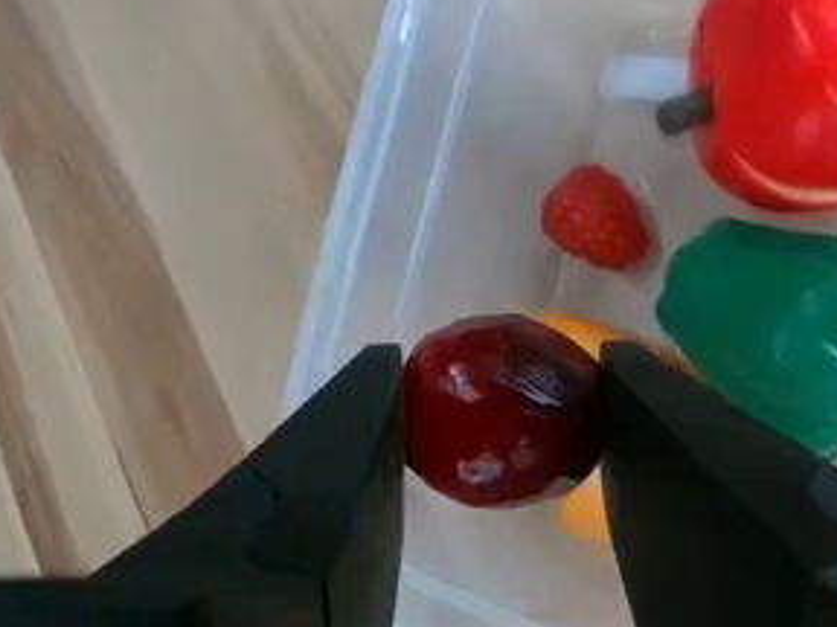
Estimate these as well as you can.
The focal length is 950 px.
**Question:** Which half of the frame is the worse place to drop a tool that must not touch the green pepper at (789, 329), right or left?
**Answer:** Right

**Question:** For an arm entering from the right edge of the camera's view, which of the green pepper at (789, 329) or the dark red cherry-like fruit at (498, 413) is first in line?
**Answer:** The green pepper

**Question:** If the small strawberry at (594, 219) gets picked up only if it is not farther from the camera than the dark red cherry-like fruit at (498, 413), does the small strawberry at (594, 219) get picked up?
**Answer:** No

